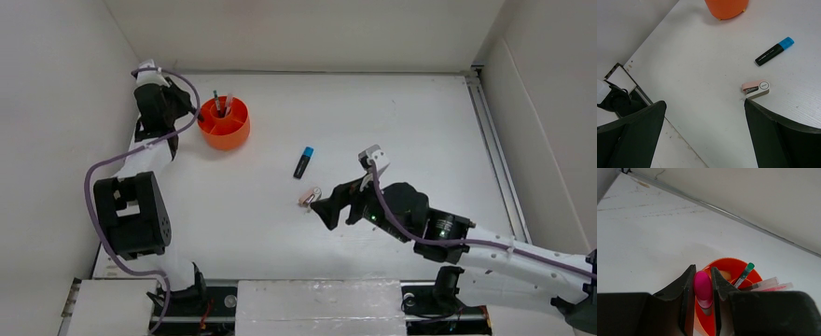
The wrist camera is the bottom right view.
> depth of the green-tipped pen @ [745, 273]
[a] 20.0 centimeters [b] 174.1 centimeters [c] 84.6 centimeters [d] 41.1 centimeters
[a]
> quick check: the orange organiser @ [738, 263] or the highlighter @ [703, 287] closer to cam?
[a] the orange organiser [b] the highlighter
[b]
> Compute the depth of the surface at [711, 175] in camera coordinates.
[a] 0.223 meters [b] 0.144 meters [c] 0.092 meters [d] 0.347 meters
[d]
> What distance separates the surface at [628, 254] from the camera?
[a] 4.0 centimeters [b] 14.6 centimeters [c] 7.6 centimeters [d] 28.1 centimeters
[d]
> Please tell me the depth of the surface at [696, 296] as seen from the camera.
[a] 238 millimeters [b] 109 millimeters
[b]
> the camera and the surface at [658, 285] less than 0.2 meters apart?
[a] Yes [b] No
[b]
